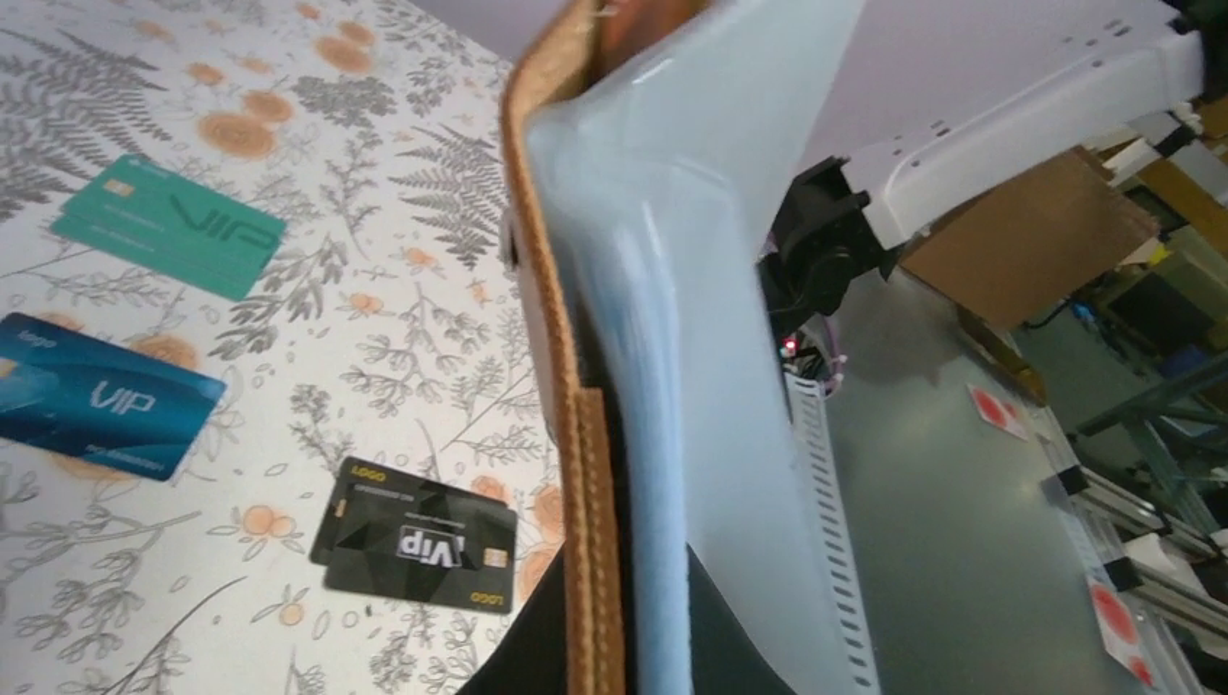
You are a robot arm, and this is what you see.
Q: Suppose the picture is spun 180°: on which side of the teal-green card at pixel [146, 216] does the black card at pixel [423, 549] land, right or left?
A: left
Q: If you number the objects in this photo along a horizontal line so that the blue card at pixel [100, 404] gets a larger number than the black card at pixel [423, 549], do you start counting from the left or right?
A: right
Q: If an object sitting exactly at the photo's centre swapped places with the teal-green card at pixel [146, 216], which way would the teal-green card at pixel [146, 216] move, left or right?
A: right
